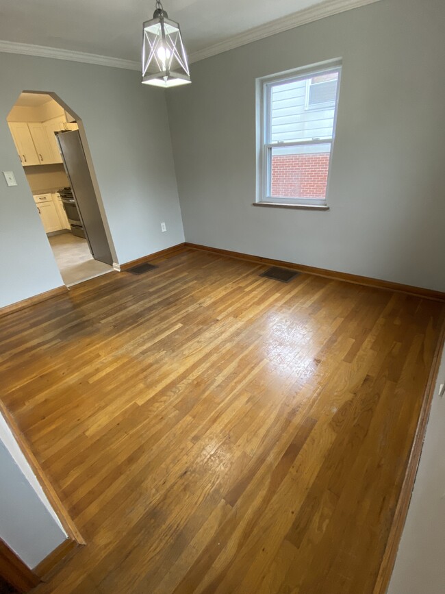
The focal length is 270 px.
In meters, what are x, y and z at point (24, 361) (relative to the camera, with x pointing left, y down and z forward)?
(1.62, 0.52, 2.24)

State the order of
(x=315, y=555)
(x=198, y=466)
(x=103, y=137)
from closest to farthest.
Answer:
1. (x=315, y=555)
2. (x=198, y=466)
3. (x=103, y=137)

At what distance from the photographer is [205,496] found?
1.25m

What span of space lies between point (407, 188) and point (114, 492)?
10.0ft

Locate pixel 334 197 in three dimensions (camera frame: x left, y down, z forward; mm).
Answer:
(-1159, -1028, 2842)

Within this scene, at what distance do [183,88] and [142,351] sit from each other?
336 cm

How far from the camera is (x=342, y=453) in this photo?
54.1 inches

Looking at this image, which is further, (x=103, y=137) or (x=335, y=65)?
(x=103, y=137)

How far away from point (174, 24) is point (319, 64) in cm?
165

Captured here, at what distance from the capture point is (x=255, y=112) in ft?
10.0

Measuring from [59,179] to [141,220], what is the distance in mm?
3442

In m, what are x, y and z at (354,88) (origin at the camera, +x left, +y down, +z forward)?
(-1.16, -1.83, 2.40)

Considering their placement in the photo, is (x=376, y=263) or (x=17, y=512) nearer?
(x=17, y=512)

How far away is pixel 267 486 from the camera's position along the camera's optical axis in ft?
4.16

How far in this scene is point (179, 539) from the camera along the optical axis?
112 cm

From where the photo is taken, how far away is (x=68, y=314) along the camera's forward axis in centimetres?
290

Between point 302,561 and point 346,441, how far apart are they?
1.91 ft

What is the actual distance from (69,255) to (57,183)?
2408 millimetres

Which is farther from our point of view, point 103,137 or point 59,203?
point 59,203

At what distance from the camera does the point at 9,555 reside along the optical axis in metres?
0.86

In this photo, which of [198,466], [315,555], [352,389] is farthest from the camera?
[352,389]

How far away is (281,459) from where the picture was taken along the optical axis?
4.50ft

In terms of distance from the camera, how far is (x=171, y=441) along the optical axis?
4.92ft
